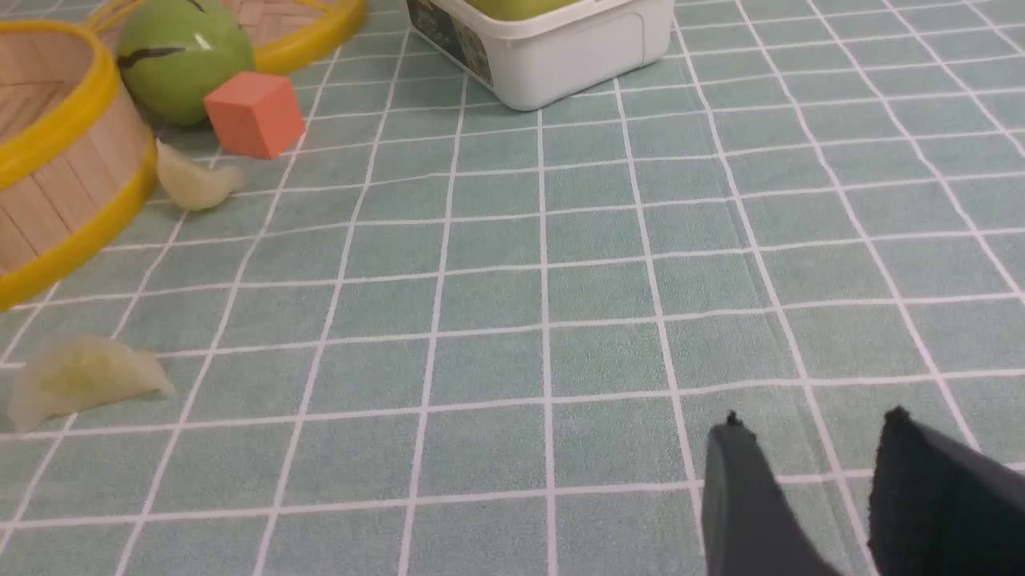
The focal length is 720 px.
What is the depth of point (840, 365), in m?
0.291
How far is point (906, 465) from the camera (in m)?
0.097
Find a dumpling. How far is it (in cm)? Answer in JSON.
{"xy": [86, 373], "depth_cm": 30.4}
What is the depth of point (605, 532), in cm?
24.8
